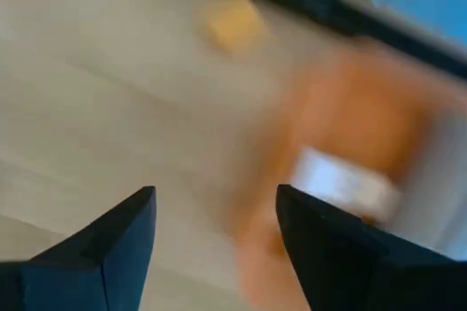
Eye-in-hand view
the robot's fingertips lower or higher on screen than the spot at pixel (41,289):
Higher.
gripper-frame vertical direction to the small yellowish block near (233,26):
Up.
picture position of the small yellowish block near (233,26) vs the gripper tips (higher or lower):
Higher.
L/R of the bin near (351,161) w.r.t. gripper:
Right.
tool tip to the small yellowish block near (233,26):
0.158 m.
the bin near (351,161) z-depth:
0.245 m.
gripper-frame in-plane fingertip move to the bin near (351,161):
Right: 0.125 m / down: 0.038 m.
